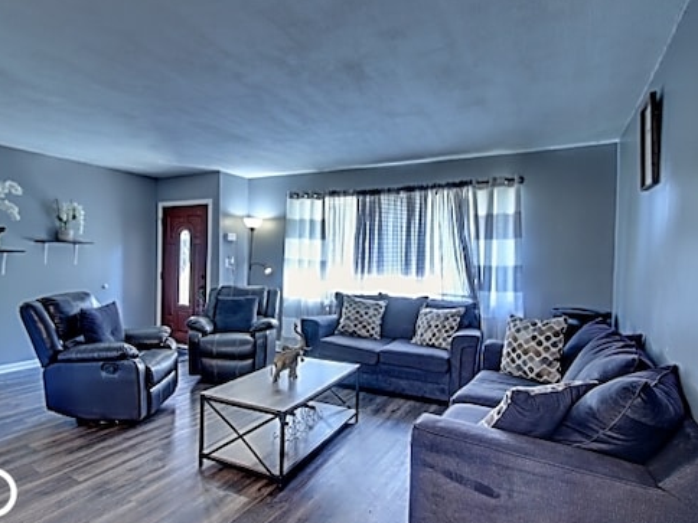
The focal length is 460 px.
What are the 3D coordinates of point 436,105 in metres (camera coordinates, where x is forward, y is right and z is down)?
(3.45, 0.62, -1.13)

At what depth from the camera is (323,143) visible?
4.53m

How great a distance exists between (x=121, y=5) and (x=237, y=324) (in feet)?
11.6

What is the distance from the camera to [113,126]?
3856 millimetres

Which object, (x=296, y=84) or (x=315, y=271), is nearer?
(x=296, y=84)

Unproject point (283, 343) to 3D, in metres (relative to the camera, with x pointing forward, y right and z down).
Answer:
(6.10, -0.90, 1.11)

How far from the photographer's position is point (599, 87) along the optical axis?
3160mm

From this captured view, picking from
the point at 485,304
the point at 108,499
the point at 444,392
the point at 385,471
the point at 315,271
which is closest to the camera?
the point at 108,499

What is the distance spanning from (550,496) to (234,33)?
7.98 feet

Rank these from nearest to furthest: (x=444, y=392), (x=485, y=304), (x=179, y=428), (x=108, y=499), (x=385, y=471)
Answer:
(x=108, y=499) < (x=385, y=471) < (x=179, y=428) < (x=444, y=392) < (x=485, y=304)

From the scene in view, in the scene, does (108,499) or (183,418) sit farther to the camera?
(183,418)

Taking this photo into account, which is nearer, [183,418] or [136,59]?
[136,59]

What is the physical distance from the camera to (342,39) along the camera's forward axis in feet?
7.84

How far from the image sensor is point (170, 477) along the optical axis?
261cm

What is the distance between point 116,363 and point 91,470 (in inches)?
32.4

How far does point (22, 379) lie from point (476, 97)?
497 centimetres

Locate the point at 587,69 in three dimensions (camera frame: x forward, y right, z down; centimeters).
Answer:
(287, 139, -112)

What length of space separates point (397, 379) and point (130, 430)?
93.8 inches

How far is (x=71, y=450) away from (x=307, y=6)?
120 inches

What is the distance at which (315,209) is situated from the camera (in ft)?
19.8

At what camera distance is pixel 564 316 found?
415cm

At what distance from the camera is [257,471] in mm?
2649

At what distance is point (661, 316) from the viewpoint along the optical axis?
95.6 inches
